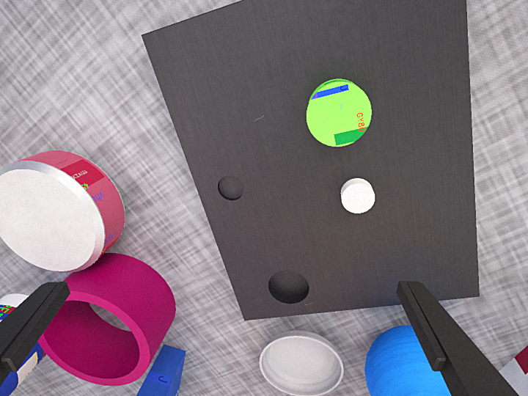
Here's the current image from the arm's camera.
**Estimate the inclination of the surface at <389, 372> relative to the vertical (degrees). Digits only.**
26

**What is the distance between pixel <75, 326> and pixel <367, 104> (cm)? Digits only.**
28.3

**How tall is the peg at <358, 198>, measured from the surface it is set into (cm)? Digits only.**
0.9

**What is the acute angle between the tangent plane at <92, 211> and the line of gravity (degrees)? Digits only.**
46

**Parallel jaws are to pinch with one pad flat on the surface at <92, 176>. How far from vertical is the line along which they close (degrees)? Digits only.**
90

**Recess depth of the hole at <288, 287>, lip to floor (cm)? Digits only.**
0.9

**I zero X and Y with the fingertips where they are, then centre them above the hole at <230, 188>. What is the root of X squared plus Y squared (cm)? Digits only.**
3.4

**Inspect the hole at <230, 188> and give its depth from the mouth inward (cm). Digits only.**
0.3

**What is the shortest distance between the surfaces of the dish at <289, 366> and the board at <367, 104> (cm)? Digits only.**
1.6

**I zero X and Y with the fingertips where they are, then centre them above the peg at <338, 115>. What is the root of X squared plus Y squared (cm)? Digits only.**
4.9

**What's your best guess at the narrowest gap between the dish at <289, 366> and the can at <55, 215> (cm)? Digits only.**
14.3

